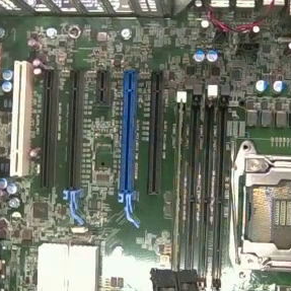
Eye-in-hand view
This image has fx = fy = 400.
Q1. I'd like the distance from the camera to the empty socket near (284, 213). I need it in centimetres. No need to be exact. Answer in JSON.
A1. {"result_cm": 29}

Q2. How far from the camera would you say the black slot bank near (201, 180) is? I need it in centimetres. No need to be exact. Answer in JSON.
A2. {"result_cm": 30}

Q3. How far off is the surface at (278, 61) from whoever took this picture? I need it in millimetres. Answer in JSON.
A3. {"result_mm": 291}

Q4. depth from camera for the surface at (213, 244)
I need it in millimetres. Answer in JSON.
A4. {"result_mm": 295}

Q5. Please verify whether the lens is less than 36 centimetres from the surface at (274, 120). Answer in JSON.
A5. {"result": true}

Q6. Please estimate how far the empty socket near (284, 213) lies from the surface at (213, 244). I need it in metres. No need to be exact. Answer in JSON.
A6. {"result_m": 0.06}

